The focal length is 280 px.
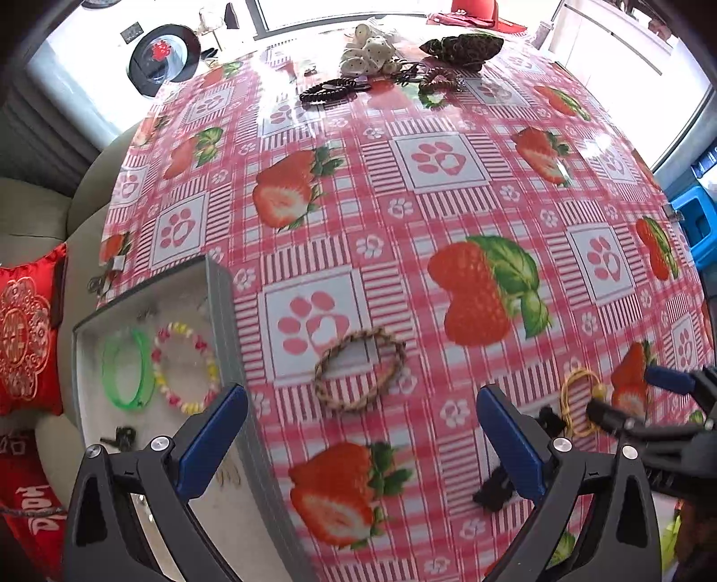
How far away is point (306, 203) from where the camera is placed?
21.0 centimetres

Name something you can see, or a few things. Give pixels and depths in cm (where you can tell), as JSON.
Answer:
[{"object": "pink-and-yellow beaded bracelet", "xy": [183, 367]}, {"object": "braided brown bracelet", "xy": [358, 371]}, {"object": "table", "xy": [448, 215], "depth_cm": 19.6}, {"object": "small dark clip", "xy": [123, 436]}, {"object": "green bangle", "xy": [127, 371]}, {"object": "grey tray", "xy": [219, 313], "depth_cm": 16.7}]

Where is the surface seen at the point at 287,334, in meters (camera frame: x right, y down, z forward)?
(-0.050, 0.020, 0.183)

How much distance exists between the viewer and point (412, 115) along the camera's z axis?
0.23 m

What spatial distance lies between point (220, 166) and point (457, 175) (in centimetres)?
23.5

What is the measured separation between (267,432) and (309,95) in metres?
0.33

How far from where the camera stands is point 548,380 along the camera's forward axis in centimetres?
15.7

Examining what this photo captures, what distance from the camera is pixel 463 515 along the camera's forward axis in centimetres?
14.0

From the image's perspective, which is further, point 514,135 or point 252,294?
point 514,135

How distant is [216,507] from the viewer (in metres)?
0.15

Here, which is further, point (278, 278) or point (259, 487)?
point (278, 278)

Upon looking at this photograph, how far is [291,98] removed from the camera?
0.26 m

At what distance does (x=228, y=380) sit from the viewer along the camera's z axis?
0.15m

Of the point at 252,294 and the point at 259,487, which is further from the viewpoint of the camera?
the point at 252,294

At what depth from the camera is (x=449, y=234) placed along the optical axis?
0.630 feet

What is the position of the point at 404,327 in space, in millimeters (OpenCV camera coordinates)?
(28, 14, 178)

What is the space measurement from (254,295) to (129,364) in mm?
148

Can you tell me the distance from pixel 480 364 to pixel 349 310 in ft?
0.31
